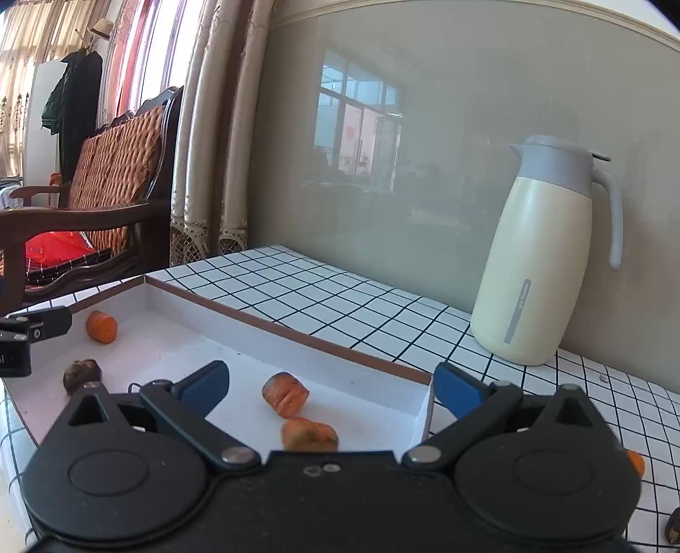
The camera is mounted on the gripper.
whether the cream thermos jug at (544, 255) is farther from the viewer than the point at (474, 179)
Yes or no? No
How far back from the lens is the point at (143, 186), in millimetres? 717
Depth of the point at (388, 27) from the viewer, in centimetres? 43.4
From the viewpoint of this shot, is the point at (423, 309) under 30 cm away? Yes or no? No
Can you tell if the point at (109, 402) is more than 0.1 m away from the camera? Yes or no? No
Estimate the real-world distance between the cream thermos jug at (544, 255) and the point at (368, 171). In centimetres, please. 34.3
